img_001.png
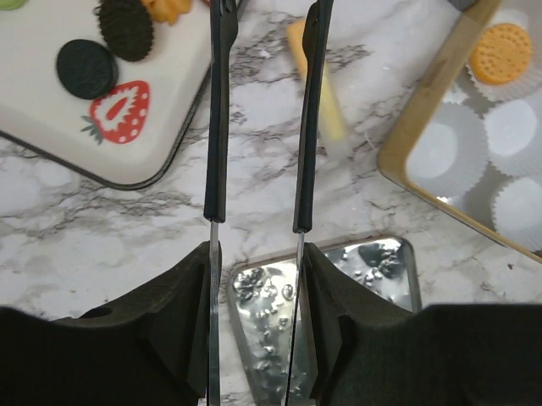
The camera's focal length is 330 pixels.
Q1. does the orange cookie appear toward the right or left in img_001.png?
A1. Right.

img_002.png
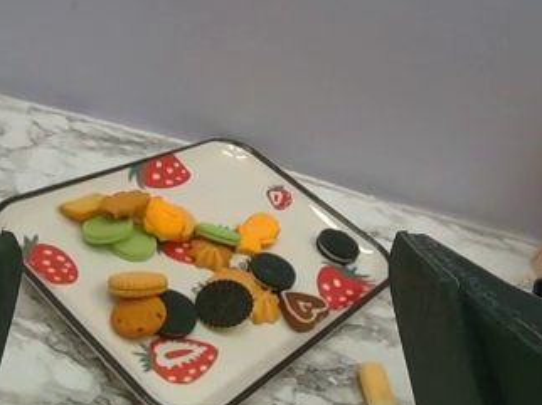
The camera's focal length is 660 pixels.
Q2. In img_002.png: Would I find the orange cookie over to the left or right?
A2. Left.

